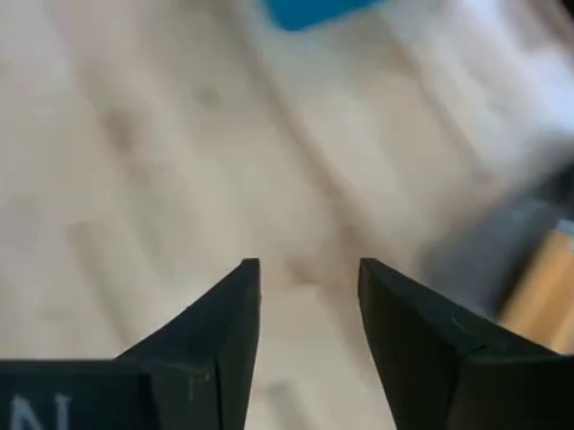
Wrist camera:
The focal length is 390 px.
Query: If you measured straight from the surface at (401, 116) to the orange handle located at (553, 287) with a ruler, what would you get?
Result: About 14.8 centimetres.
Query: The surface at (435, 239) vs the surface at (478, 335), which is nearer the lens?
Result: The surface at (478, 335).
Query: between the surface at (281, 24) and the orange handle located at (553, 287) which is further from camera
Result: The surface at (281, 24).
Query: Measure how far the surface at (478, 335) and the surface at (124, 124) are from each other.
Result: About 27.1 centimetres.
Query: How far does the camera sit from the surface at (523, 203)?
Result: About 27.5 centimetres.
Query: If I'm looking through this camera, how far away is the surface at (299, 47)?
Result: About 29.1 centimetres.
